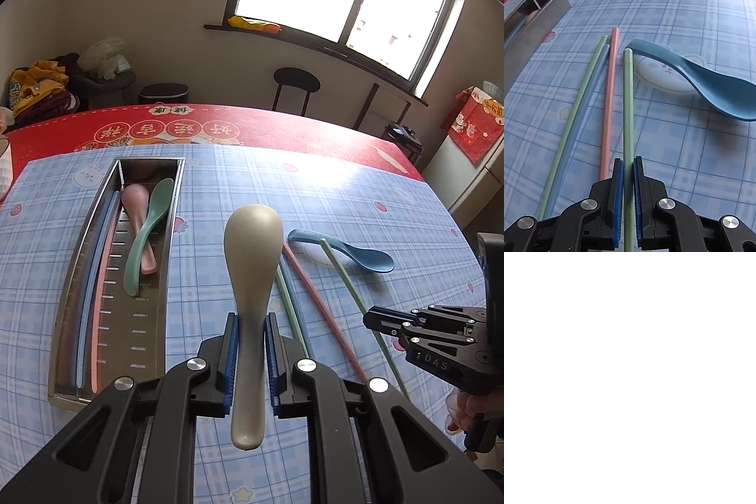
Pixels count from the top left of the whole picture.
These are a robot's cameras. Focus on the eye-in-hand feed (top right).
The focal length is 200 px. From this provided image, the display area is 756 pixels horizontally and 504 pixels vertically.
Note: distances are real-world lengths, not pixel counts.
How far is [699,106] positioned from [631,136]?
0.066 meters

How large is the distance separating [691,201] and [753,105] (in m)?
0.082

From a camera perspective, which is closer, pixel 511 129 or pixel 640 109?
pixel 640 109

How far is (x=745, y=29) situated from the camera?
0.179 m

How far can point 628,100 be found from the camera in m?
0.138

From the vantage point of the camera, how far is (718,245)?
62mm

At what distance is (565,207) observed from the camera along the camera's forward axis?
149 mm

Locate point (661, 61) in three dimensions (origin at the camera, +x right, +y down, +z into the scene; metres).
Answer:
(0.027, -0.056, 0.168)

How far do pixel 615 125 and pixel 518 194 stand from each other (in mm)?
116

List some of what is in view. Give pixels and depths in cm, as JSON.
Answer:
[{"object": "green chopstick", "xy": [628, 109], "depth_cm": 13.7}]

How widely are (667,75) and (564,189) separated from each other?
13.4 cm

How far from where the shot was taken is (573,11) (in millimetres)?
267

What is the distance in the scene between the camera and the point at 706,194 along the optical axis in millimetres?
130

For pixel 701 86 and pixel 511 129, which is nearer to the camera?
pixel 701 86

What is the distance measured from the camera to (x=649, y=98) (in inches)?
6.77

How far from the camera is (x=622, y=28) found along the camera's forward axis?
0.220 meters

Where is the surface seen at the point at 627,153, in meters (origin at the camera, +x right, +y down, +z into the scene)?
(-0.002, 0.017, 0.127)

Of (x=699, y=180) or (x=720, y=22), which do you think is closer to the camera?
(x=699, y=180)
